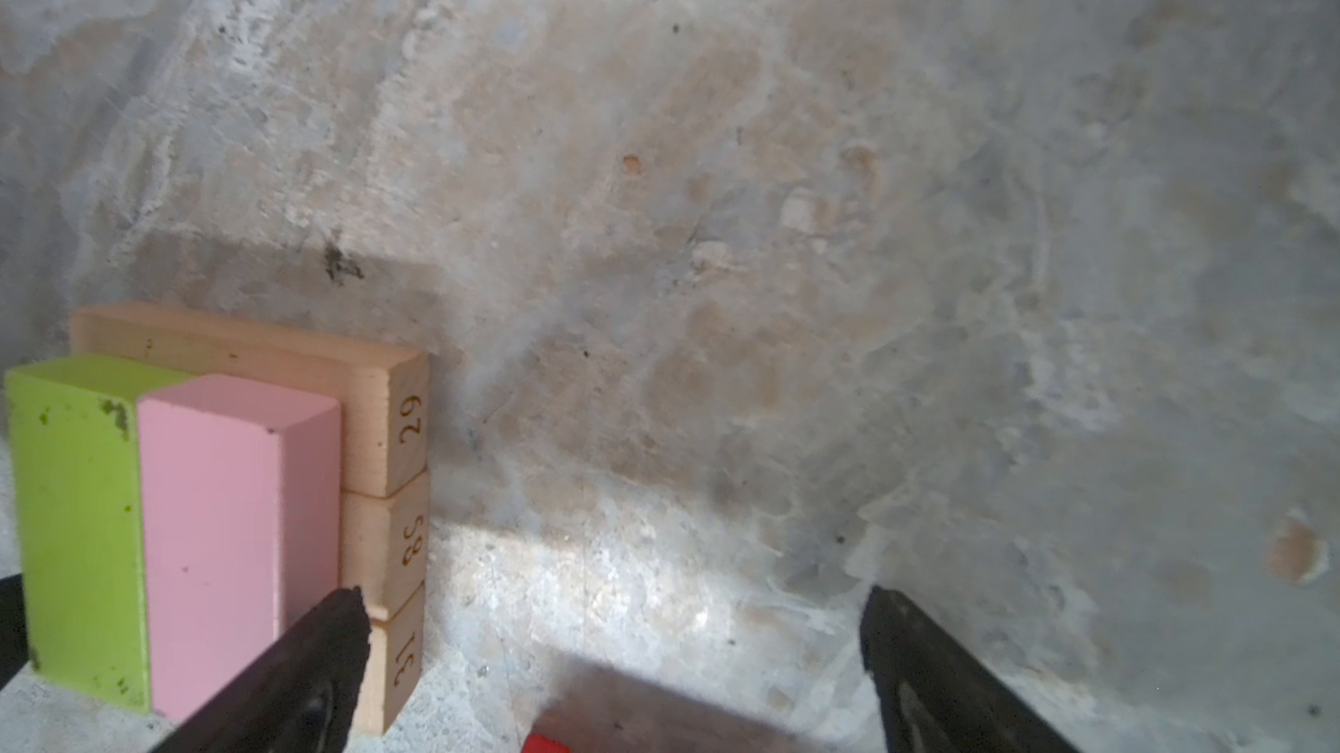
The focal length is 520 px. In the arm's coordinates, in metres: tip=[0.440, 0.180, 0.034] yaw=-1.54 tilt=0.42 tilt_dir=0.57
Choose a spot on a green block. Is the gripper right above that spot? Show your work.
Green block: pixel (72, 416)
Going straight down, the gripper lands at: (621, 573)
Gap right in the picture ≈ -0.093 m
Gap up in the picture ≈ 0.035 m
Picture right, in the arm's axes = (cos(yaw), sin(yaw)) = (cos(-1.54), sin(-1.54)) = (0.031, -1.000)
Picture up, in the arm's axes = (-sin(yaw), cos(yaw)) = (1.000, 0.031)
Move = gap right × picture right + gap up × picture up = -0.093 × (0.031, -1.000) + 0.035 × (1.000, 0.031) = (0.032, 0.094) m
Target = tip + move = (0.440, 0.180) + (0.032, 0.094) = (0.472, 0.274) m
Distance to move = √(0.032² + 0.094²) = 0.099 m
Lined up (within 0.02 m)? 0.099 ≥ 0.02, so no
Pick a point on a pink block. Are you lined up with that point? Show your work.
Pink block: pixel (239, 442)
Going straight down, the gripper lands at: (621, 573)
Gap right in the picture ≈ -0.058 m
Gap up in the picture ≈ 0.032 m
Picture right, in the arm's axes = (cos(yaw), sin(yaw)) = (cos(-1.54), sin(-1.54)) = (0.031, -1.000)
Picture up, in the arm's axes = (-sin(yaw), cos(yaw)) = (1.000, 0.031)
Move = gap right × picture right + gap up × picture up = -0.058 × (0.031, -1.000) + 0.032 × (1.000, 0.031) = (0.030, 0.059) m
Target = tip + move = (0.440, 0.180) + (0.030, 0.059) = (0.470, 0.239) m
Distance to move = √(0.030² + 0.059²) = 0.066 m
Lined up (within 0.02 m)? 0.066 ≥ 0.02, so no
